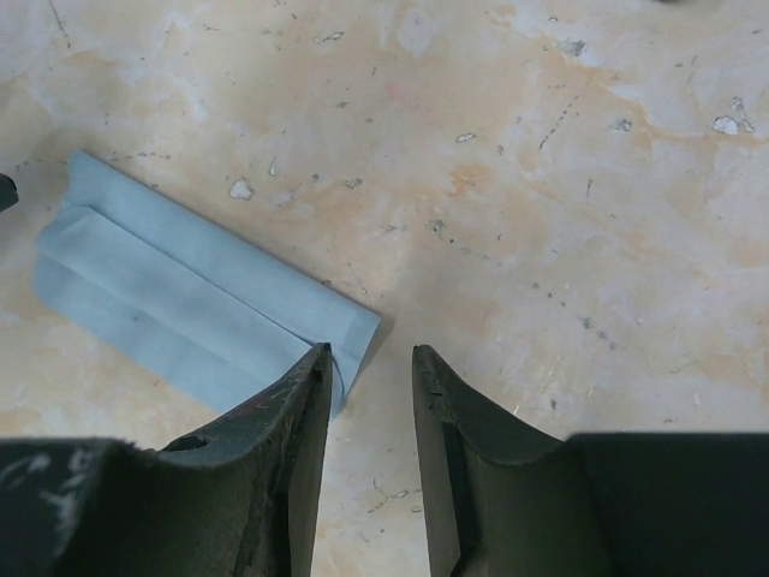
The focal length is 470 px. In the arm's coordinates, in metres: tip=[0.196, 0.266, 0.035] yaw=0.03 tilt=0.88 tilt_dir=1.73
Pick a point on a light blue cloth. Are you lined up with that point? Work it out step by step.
Light blue cloth: at (201, 307)
Going straight down, the gripper lands at: (383, 347)
Gap right in the image ~ -0.072 m
Gap up in the image ~ 0.014 m
Image right, in the arm's axes = (cos(yaw), sin(yaw)) = (cos(0.03), sin(0.03)) = (1.000, 0.030)
Image up, in the arm's axes = (-sin(yaw), cos(yaw)) = (-0.030, 1.000)
Move = gap right * image right + gap up * image up = -0.072 * (1.000, 0.030) + 0.014 * (-0.030, 1.000) = (-0.072, 0.012) m
Target = tip + move = (0.196, 0.266) + (-0.072, 0.012) = (0.124, 0.278) m
Length of the move = sqrt((-0.072)**2 + 0.012**2) = 0.073 m
Lined up (within 0.02 m)? 0.073 >= 0.02, so no
